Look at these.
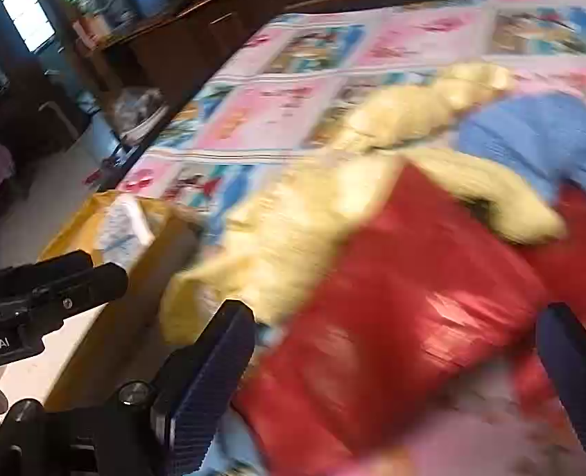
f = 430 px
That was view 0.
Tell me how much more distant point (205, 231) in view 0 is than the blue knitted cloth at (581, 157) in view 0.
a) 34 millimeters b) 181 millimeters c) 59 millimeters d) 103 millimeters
b) 181 millimeters

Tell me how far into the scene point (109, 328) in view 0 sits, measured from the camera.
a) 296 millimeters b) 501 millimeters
a) 296 millimeters

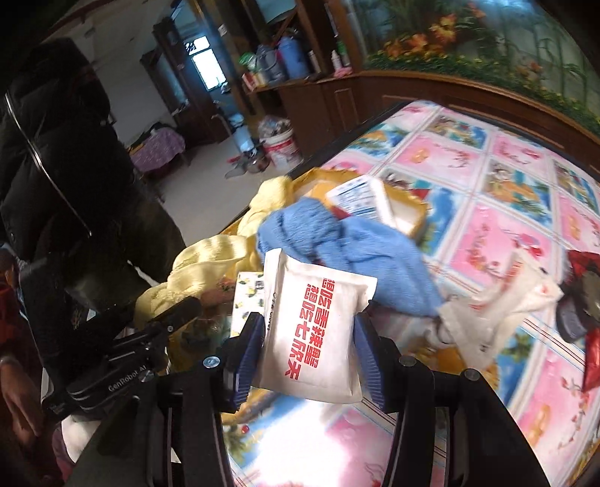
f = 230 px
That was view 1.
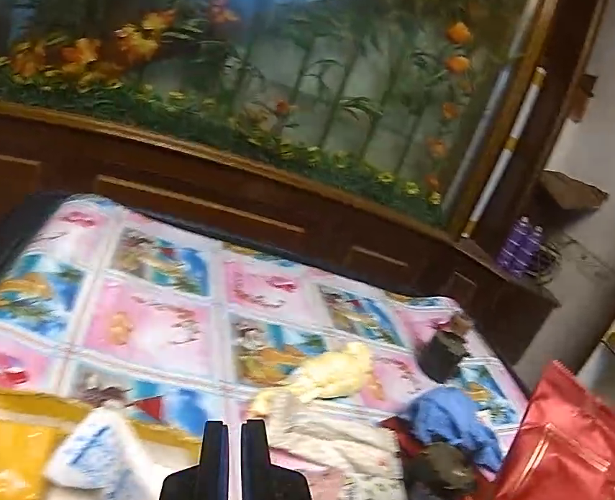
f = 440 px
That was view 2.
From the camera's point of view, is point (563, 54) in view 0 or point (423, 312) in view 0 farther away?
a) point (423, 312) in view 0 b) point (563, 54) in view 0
b) point (563, 54) in view 0

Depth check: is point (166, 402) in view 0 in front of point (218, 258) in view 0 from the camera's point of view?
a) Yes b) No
a) Yes

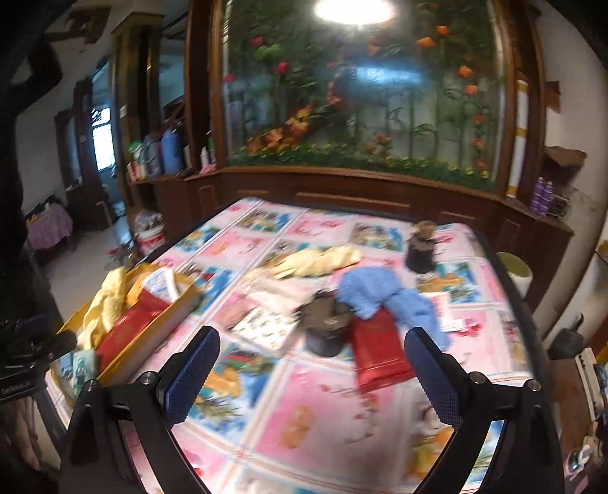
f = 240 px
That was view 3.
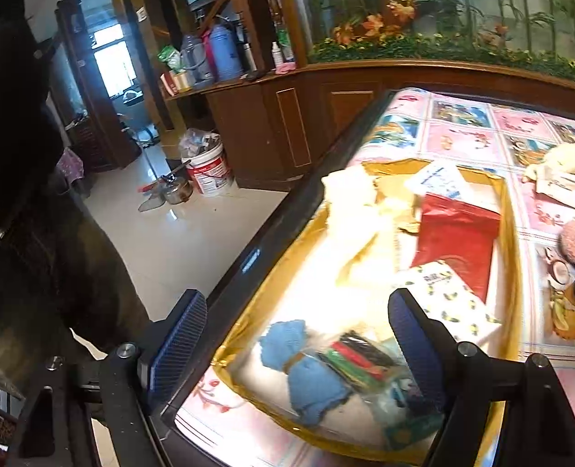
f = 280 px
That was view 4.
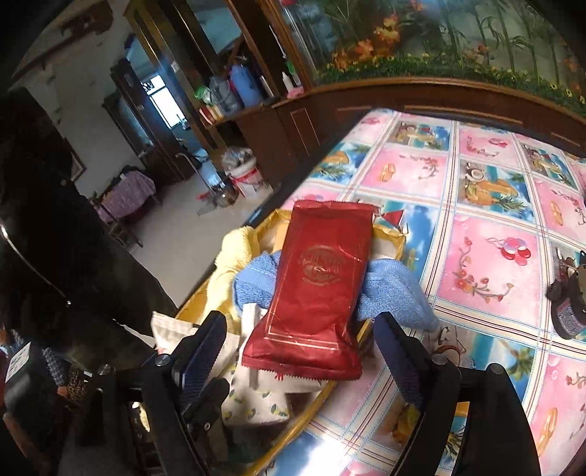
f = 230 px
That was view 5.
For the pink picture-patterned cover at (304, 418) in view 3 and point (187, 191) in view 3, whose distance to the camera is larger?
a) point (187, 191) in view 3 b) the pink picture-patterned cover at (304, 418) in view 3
a) point (187, 191) in view 3

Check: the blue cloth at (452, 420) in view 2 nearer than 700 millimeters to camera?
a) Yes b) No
a) Yes

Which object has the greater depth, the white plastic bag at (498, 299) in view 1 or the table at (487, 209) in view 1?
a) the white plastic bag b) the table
b) the table

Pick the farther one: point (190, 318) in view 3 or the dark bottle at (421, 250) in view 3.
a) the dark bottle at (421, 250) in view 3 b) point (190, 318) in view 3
a) the dark bottle at (421, 250) in view 3

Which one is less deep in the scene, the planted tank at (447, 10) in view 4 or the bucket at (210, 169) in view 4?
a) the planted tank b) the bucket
a) the planted tank

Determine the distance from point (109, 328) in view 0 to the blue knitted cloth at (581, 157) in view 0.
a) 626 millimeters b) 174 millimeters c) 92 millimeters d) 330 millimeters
d) 330 millimeters

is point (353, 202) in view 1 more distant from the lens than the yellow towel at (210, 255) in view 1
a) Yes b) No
a) Yes

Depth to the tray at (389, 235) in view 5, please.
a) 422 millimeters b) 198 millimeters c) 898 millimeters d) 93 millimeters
b) 198 millimeters

